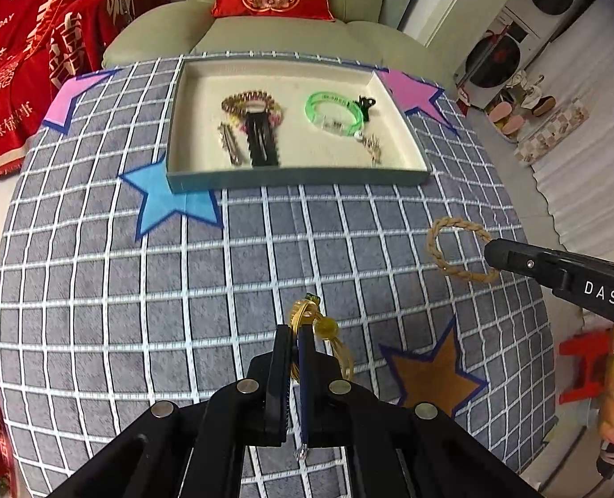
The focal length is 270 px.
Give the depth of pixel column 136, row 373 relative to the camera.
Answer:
179 mm
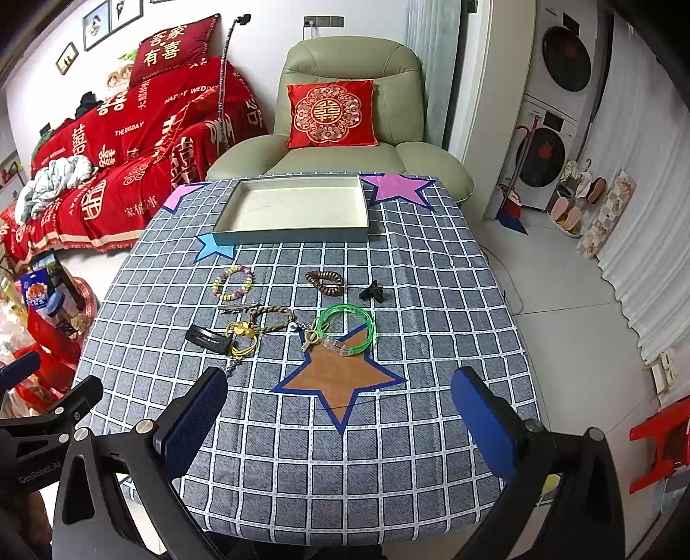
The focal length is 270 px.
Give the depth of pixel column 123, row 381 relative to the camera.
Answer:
294 mm
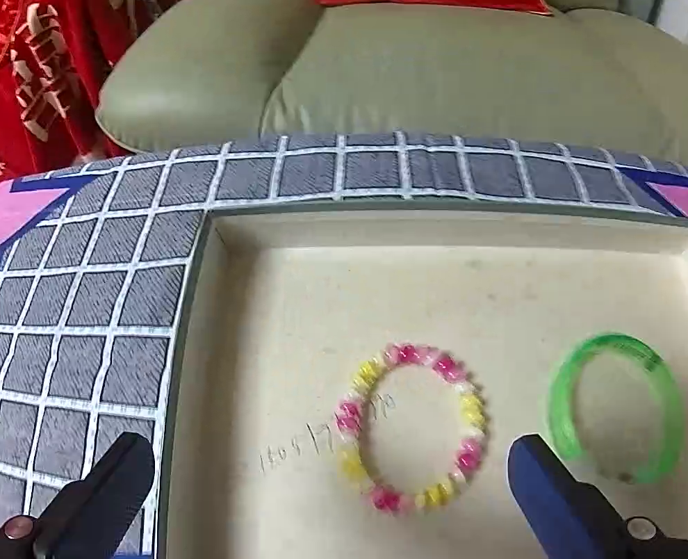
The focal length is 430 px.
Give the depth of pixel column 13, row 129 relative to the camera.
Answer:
604 mm
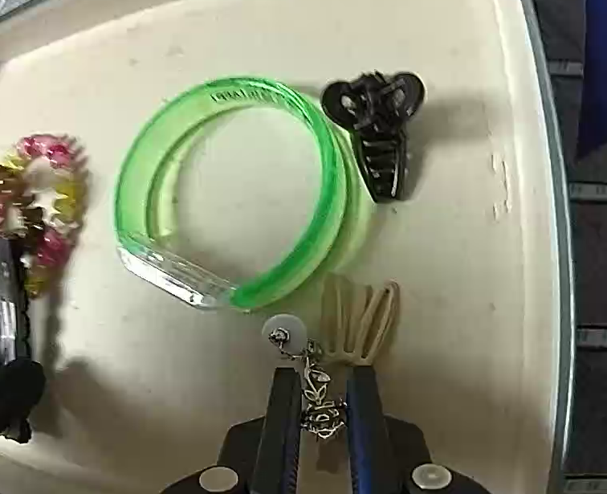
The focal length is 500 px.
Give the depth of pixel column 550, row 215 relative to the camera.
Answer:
104 mm
